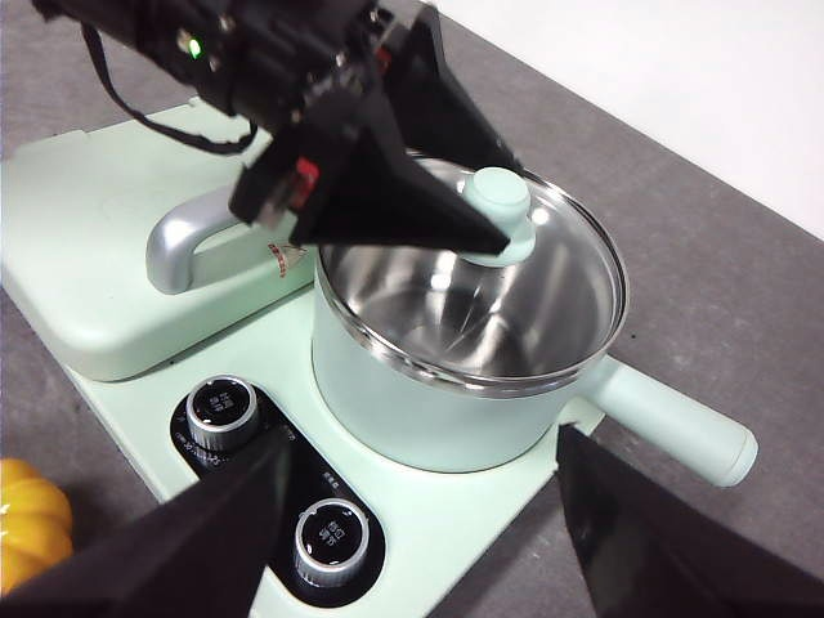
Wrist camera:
**Question:** If the gripper's fingertips are the origin and the axes are the camera's (x right, y down, z forward), what are the pumpkin's coordinates in m?
**Answer:** (-0.178, 0.064, 0.143)

**Question:** Please report the offset of the handle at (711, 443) from the fingertips as a signed x, y, z triple in m along the camera axes x right, y down, z forward.
**Answer:** (0.136, 0.035, 0.154)

